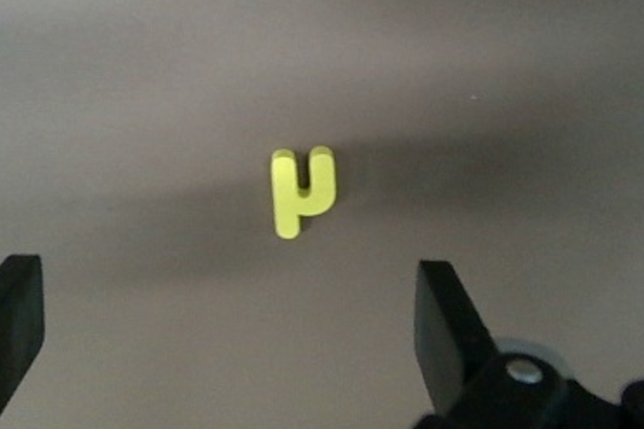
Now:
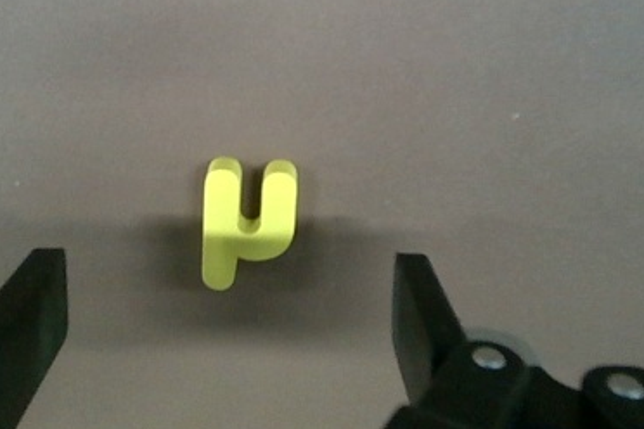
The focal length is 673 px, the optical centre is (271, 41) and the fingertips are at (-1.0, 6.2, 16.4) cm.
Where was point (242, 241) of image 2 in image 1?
[300, 204]
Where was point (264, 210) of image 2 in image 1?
[313, 180]
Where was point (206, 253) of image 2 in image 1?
[276, 214]
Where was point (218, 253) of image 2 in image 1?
[285, 213]
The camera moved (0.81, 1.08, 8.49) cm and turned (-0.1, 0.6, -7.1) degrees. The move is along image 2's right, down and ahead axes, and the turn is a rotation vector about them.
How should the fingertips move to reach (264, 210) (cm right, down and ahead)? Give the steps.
In image 1: (313, 180)
Lens distortion: small
Without the rotation = (313, 180) rotated by (0.1, -0.6, 7.1) degrees = (289, 182)
Parallax in y = 182 - 210 = -28 px
Pixels from centre = 182 - 41 = 141 px
Depth = (focal length × move down - pixels from centre × move ahead) / parallax = (673 × 1.08 - 141 × 8.49) / (-28) = (726.84 - 1197.09) / (-28) = -470.25 / (-28) = 16.8 cm
Right of the camera = (x - centre x) × depth / focal length = (264 - 271) × 16.8 / 673 = -0.2 cm
Down from the camera = (y - centre y) × depth / focal length = (210 - 41) × 16.8 / 673 = 4.2 cm
From the fingertips = (right, down, depth) - fingertips = (-0.2, 4.2, 16.8) - (-1.0, 6.2, 16.4) = (0.8, -2.0, 0.4) cm
Between the fingers? no
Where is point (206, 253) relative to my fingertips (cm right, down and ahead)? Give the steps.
In image 1: (276, 214)
Lens distortion: small
Without the rotation = (276, 214) rotated by (0.1, -0.6, 7.1) degrees = (248, 212)
Parallax in x = 248 - 206 = 42 px
Pixels from centre = 248 - 271 = -23 px
Depth = (focal length × move right - pixels from centre × move ahead) / parallax = (673 × 0.81 - (-23) × 8.49) / 42 = (545.13 - (-195.27)) / 42 = 740.4 / 42 = 17.6 cm
Right of the camera = (x - centre x) × depth / focal length = (206 - 271) × 17.6 / 673 = -1.7 cm
Down from the camera = (y - centre y) × depth / focal length = (253 - 41) × 17.6 / 673 = 5.5 cm
From the fingertips = (right, down, depth) - fingertips = (-1.7, 5.5, 17.6) - (-1.0, 6.2, 16.4) = (-0.7, -0.7, 1.2) cm
Between the fingers? maybe
